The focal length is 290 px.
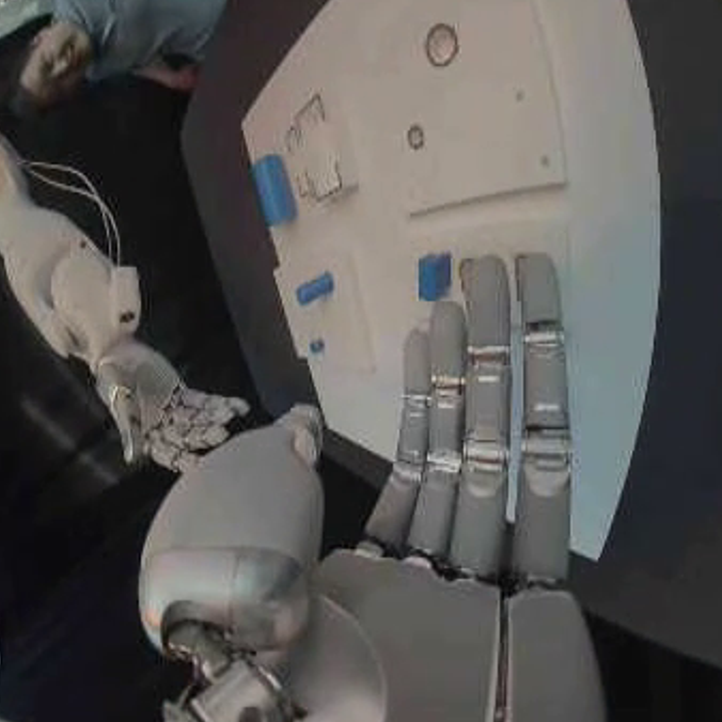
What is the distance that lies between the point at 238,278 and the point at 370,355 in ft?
1.082

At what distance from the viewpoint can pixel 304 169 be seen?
24.7 centimetres

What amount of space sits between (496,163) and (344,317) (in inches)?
7.24

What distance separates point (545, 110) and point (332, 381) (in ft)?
1.046

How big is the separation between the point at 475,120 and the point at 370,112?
83 mm

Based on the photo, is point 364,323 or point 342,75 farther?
point 364,323

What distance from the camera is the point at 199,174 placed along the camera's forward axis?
472 millimetres

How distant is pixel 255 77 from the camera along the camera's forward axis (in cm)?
26.6

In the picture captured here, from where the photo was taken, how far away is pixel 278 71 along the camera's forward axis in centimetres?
23.5

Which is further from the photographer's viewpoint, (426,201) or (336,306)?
(336,306)

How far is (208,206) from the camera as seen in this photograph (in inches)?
19.30

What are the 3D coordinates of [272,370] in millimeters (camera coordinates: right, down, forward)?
(-165, 13, 528)

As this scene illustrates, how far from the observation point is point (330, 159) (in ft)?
0.702

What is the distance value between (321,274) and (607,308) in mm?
252

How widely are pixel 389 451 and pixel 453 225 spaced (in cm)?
22.6

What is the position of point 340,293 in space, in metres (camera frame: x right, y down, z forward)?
(-0.020, -0.053, 0.284)

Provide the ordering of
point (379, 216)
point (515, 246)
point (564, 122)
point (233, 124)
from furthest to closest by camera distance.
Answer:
point (233, 124)
point (379, 216)
point (515, 246)
point (564, 122)

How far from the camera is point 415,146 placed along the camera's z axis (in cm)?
17.6

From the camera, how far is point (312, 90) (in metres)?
0.217

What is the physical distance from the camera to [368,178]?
216mm

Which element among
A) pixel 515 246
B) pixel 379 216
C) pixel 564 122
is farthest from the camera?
pixel 379 216

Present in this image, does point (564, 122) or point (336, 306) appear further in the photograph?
point (336, 306)

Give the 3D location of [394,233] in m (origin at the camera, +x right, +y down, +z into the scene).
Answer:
(0.026, -0.080, 0.220)
